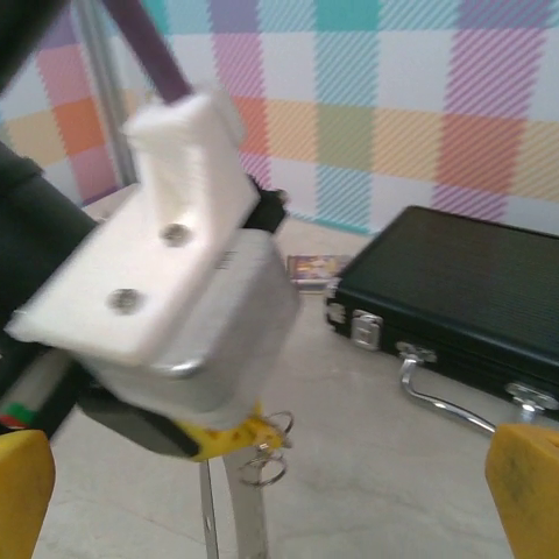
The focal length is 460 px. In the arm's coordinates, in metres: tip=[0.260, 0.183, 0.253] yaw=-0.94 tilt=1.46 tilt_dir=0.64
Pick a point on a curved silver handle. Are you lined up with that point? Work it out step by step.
Curved silver handle: at (444, 407)
Where the gripper would land if lowered straight down: below the picture
Offset right in the picture ~ 0.133 m
Offset up in the picture ~ 0.206 m
Picture right, in the arm's axes = (cos(yaw), sin(yaw)) = (cos(-0.94), sin(-0.94)) = (0.590, -0.808)
Picture up, in the arm's axes = (-sin(yaw), cos(yaw)) = (0.808, 0.590)
Move = offset right * picture right + offset up * picture up = 0.133 * (0.590, -0.808) + 0.206 * (0.808, 0.590) = (0.245, 0.014) m
Target = tip + move = (0.260, 0.183) + (0.245, 0.014) = (0.505, 0.197) m
Length of the move = sqrt(0.245**2 + 0.014**2) = 0.245 m
Lined up (within 0.02 m)? 0.245 >= 0.02, so no
